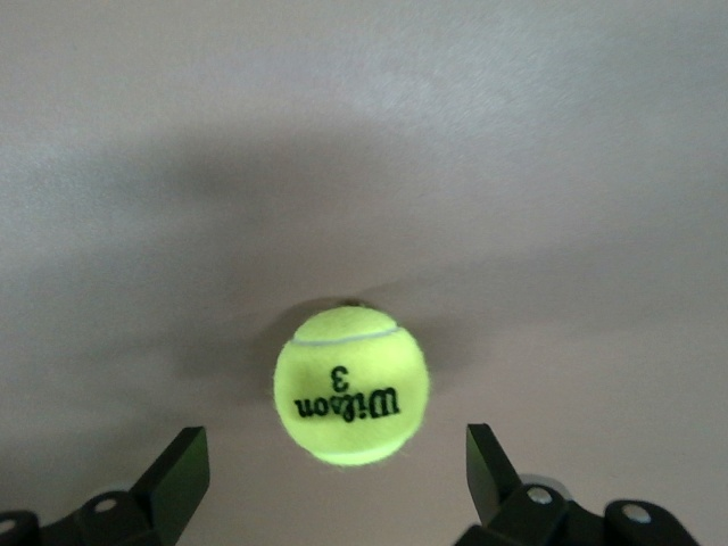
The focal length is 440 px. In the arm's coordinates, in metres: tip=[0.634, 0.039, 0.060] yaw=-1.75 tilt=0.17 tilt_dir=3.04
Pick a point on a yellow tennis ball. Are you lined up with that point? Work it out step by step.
Yellow tennis ball: pixel (352, 381)
Spot straight below the gripper: (338, 423)
Gap right in the image ≈ 0.005 m
Gap up in the image ≈ 0.015 m
Image right, in the arm's axes = (cos(yaw), sin(yaw)) = (cos(-1.75), sin(-1.75)) = (-0.178, -0.984)
Image up, in the arm's axes = (-sin(yaw), cos(yaw)) = (0.984, -0.178)
Move = gap right × image right + gap up × image up = 0.005 × (-0.178, -0.984) + 0.015 × (0.984, -0.178) = (0.014, -0.008) m
Goal = tip + move = (0.634, 0.039) + (0.014, -0.008) = (0.648, 0.031) m
Length of the move = √(0.014² + (-0.008)²) = 0.016 m
Lined up (within 0.02 m)? 0.016 < 0.02, so yes
